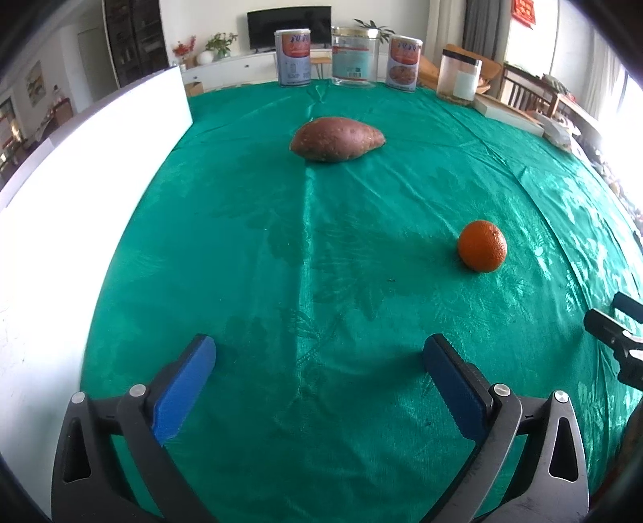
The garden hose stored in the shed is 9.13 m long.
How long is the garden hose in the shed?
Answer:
9.13 m
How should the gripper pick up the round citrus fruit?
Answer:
Grip it gently around its middle so it doesn't roll away or get squashed.
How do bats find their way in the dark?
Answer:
Many bats make high-pitched calls and listen for the echoes.
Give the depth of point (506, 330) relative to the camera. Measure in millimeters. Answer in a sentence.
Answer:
Point (506, 330) lies at roughly 112 millimeters from the camera.
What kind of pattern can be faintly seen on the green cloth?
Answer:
A leafy, floral pattern
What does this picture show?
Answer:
A gripper reaches over a table with a shiny green cloth, holding a sweet potato, an orange and a row of cans and jars, with a living room behind.
